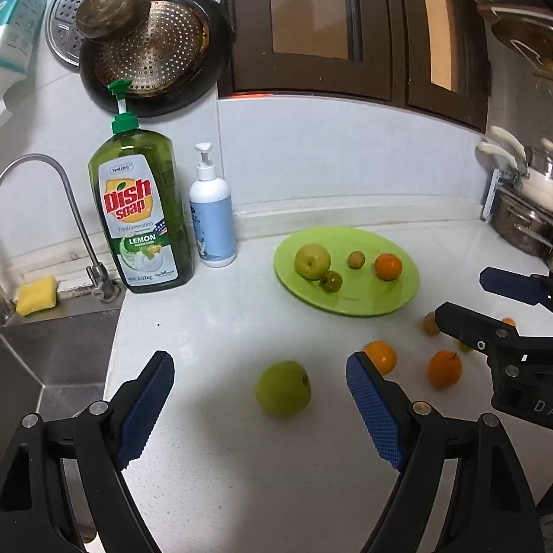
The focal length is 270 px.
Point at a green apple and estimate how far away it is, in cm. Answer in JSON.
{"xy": [312, 261], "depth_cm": 34.6}
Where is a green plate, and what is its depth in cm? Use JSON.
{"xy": [362, 296], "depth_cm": 34.1}
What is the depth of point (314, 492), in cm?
16.4
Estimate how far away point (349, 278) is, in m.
0.372
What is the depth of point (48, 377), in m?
0.432
